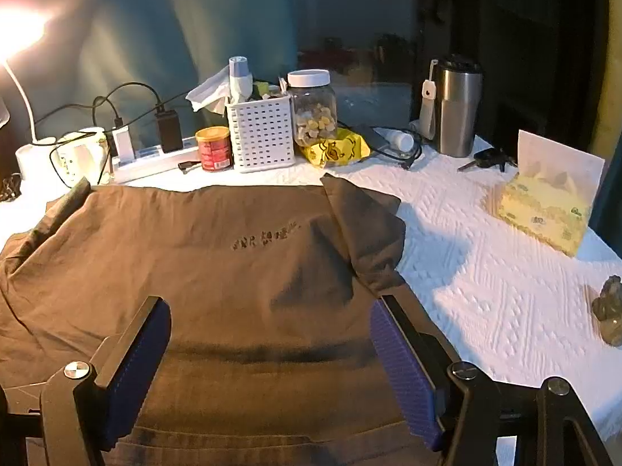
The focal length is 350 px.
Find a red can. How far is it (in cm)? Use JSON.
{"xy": [212, 139], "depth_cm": 58.1}
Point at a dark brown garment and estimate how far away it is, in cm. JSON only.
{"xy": [272, 452], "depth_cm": 20.4}
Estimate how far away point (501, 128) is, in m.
0.643
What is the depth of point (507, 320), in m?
0.275
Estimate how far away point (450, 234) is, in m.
0.396
